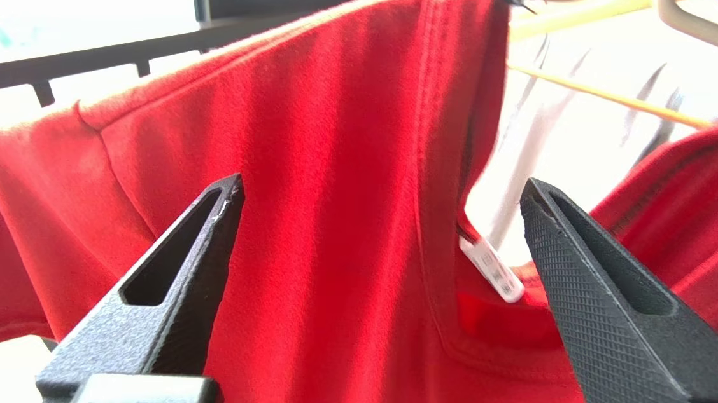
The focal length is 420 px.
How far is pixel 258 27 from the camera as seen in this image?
2.286ft

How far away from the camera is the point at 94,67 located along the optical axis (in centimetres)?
55.5

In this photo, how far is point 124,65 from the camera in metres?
0.580

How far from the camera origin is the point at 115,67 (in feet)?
1.883

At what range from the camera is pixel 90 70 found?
21.87 inches

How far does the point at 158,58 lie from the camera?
606 millimetres
